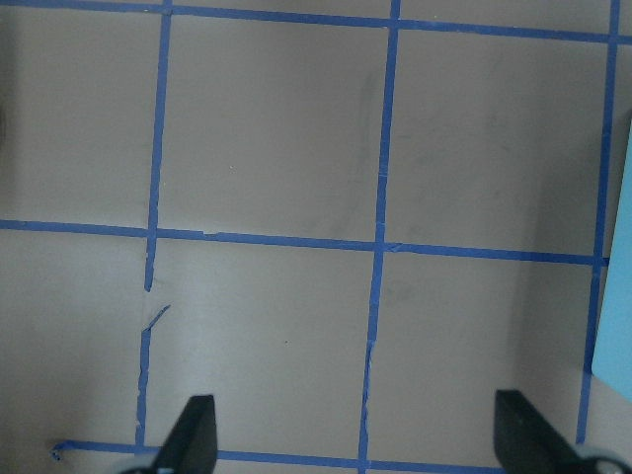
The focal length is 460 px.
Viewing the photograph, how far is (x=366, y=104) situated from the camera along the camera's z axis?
0.493 meters

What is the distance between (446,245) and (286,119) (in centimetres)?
21.9

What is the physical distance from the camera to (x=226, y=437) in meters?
0.504

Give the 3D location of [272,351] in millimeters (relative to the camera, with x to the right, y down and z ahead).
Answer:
(-50, 124, 501)

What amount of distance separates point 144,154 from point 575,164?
0.464 meters

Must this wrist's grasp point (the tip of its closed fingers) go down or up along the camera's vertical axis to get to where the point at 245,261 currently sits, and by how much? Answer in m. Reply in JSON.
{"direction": "up", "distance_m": 0.031}

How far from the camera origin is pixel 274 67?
492 millimetres

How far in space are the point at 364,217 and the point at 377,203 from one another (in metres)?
0.020

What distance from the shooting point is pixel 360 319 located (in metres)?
0.500

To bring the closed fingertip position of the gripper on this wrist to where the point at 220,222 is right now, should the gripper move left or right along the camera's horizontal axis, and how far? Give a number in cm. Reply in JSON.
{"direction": "left", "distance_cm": 11.7}

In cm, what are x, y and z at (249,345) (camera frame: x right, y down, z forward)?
(-7.5, 11.8, 50.1)

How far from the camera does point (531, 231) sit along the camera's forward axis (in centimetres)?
49.6

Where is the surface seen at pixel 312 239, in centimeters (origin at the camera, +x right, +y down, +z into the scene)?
(-0.6, 0.3, 49.7)

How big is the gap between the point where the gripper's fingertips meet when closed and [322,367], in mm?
351

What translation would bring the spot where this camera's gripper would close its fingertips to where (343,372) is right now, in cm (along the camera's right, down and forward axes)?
(1.6, 9.0, 34.1)

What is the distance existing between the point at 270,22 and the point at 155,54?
5.03 inches

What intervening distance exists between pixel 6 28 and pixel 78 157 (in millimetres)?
160

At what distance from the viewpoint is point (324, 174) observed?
0.495m

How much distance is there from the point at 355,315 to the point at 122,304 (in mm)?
254

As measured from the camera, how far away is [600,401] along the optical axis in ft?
1.645

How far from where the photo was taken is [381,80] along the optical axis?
0.492m

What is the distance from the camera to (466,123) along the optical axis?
0.493 meters
